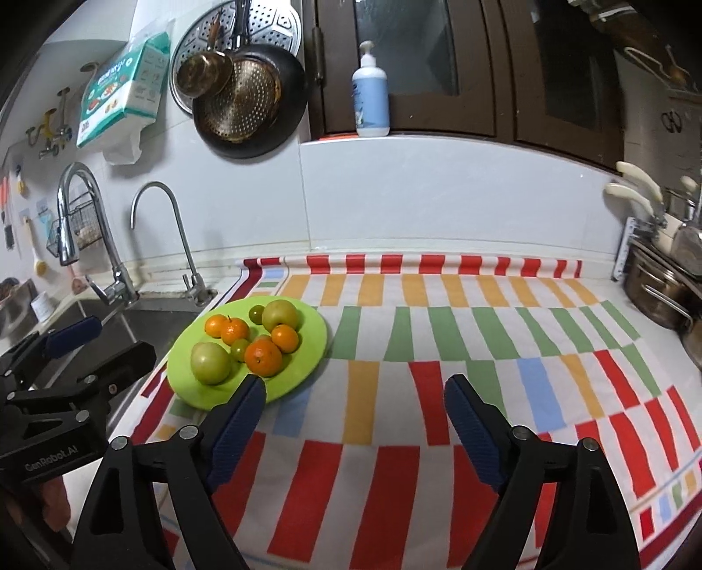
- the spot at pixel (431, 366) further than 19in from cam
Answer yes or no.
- no
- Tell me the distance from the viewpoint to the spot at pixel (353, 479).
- 0.190m
